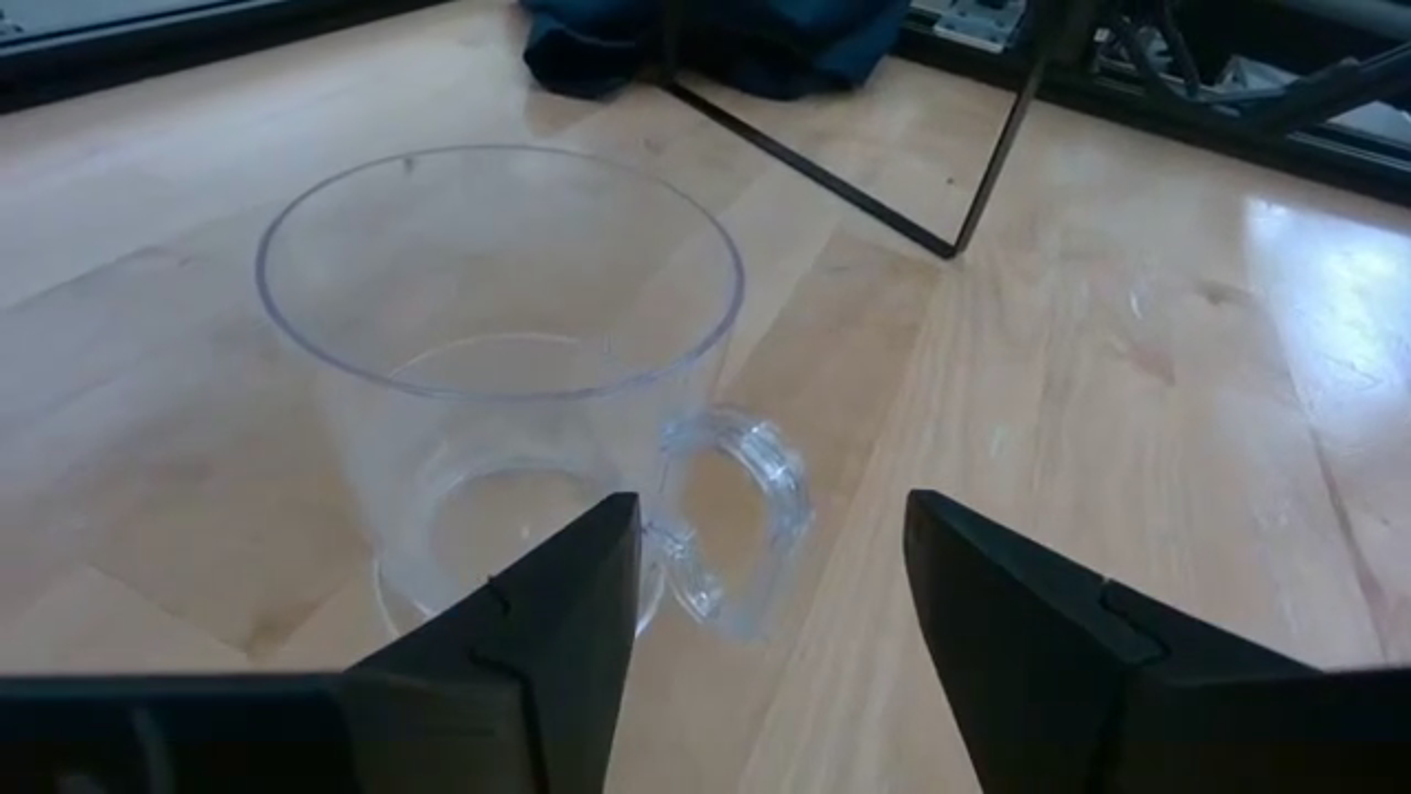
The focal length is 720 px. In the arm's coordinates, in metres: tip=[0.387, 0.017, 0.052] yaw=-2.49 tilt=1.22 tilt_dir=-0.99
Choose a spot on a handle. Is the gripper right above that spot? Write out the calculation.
Handle: at (733, 605)
Going straight down, the gripper lands at: (705, 714)
Gap right in the image ≈ 0.005 m
Gap up in the image ≈ 0.024 m
Image right, in the arm's axes = (cos(yaw), sin(yaw)) = (cos(-2.49), sin(-2.49)) = (-0.795, -0.606)
Image up, in the arm's axes = (-sin(yaw), cos(yaw)) = (0.606, -0.795)
Move = gap right · image right + gap up · image up = 0.005 · (-0.795, -0.606) + 0.024 · (0.606, -0.795) = (0.011, -0.022) m
New position = tip + move = (0.387, 0.017) + (0.011, -0.022) = (0.398, -0.005) m
Length of the move = √(0.011² + (-0.022)²) = 0.025 m
Lined up (within 0.02 m)? 0.025 ≥ 0.02, so no
